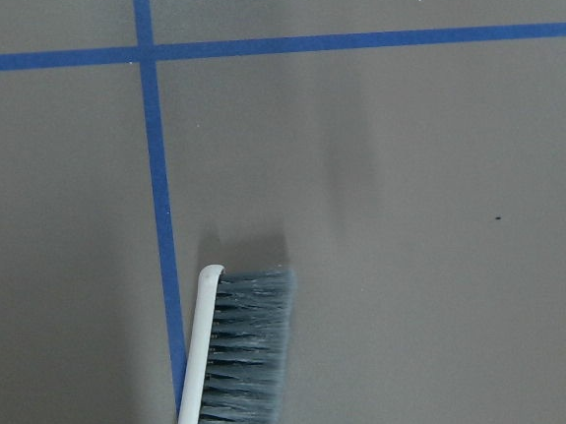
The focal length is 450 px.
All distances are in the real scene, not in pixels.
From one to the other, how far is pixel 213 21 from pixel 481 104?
0.633 ft

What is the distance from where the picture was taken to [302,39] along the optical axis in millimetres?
303

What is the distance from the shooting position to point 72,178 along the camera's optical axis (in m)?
0.285

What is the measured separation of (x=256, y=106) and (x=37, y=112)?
0.136m

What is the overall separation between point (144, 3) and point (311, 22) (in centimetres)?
10.9

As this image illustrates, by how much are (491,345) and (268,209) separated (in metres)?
0.185

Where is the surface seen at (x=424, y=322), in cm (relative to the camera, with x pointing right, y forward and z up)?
(9.8, 31.5, -7.6)

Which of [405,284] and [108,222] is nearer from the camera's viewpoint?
[108,222]

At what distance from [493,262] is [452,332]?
0.188 feet

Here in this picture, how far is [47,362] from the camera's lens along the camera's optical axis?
0.283m

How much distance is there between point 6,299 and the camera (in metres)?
0.280

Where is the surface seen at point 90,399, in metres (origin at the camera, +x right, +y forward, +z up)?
(-0.122, 0.287, -0.119)

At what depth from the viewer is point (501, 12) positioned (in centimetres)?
32.1

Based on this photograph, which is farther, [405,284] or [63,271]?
[405,284]

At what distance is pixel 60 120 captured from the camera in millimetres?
284

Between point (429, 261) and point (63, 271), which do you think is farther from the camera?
point (429, 261)

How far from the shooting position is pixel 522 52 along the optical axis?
32.3 cm

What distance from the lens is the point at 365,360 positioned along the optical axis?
31.0 cm

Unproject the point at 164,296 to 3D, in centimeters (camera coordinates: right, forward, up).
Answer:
(-7.6, 29.3, -5.4)

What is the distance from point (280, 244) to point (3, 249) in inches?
6.75

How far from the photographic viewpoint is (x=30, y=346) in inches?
11.10
